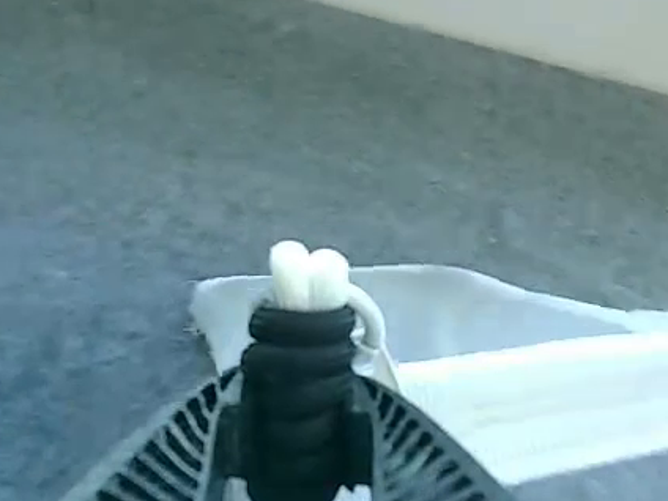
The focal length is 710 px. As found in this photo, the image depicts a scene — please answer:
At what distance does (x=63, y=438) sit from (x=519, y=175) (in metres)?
0.27

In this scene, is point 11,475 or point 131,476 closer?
point 131,476

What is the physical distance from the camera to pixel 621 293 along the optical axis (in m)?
0.36

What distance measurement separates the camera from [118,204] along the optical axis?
349 mm

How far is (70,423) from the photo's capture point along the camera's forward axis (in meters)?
0.29

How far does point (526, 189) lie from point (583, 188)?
0.03m

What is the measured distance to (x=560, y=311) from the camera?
1.147 feet

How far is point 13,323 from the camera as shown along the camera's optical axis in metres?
0.31

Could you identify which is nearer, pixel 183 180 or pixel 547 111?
pixel 183 180

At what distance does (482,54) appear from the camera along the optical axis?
454mm

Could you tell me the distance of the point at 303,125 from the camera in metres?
0.40

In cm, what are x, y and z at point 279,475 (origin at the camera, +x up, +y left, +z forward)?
(-3.6, 0.9, 11.5)

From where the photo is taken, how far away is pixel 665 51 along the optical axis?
1.518ft

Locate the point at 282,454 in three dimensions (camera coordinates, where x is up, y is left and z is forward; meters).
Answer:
(-0.033, 0.008, 0.114)

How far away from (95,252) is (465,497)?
0.28 metres

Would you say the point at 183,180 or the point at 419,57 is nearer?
the point at 183,180

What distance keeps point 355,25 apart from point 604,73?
0.17m

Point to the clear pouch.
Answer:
(560, 344)
